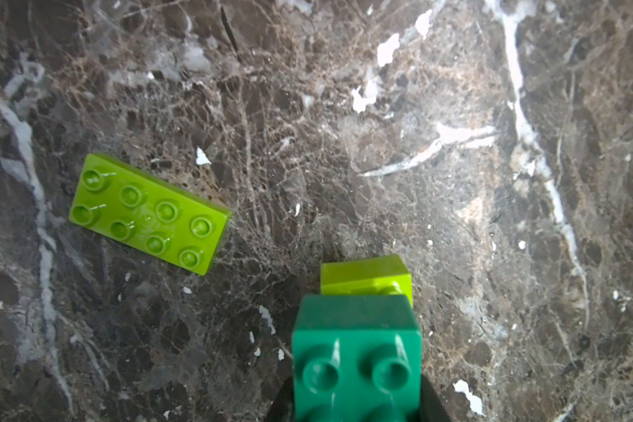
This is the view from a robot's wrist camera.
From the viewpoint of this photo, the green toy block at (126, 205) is 13 centimetres away.
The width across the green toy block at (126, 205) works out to 3 centimetres.
